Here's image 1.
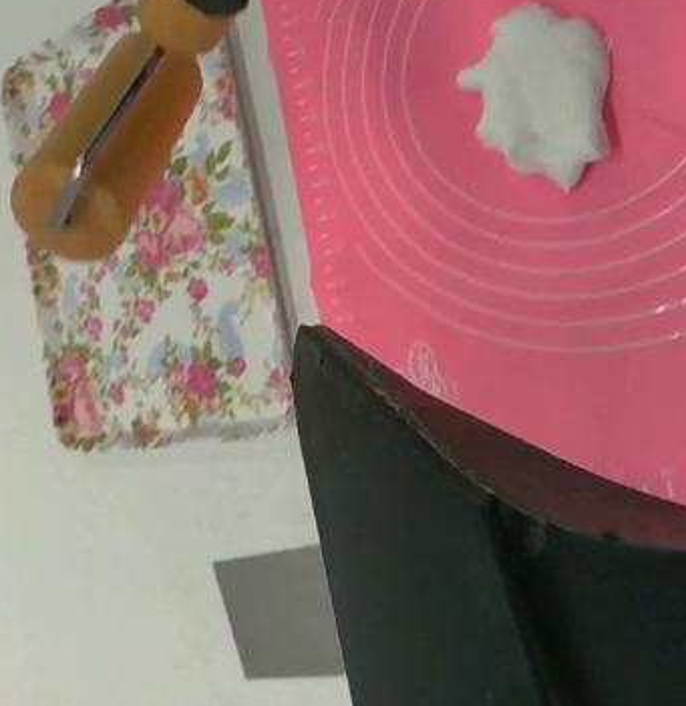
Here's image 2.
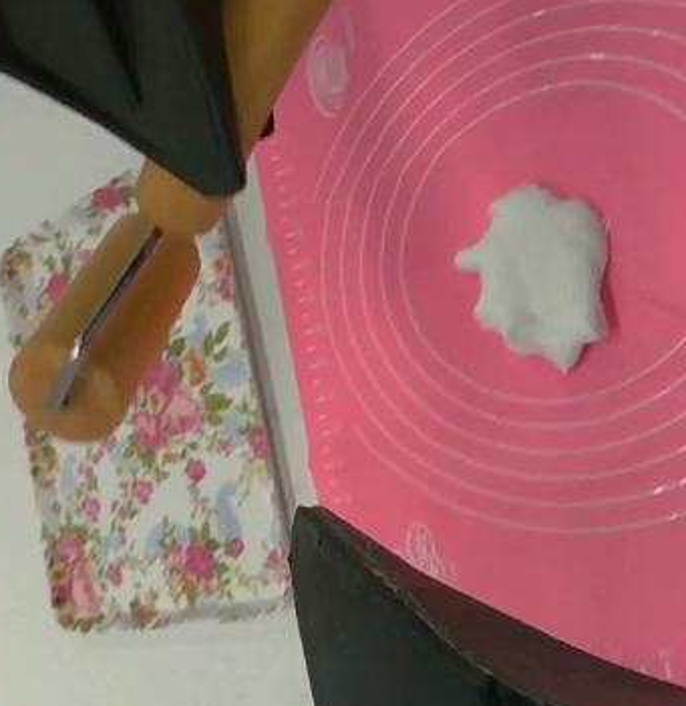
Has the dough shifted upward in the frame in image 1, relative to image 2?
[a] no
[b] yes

b

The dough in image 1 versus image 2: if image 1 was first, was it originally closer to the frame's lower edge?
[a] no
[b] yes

a

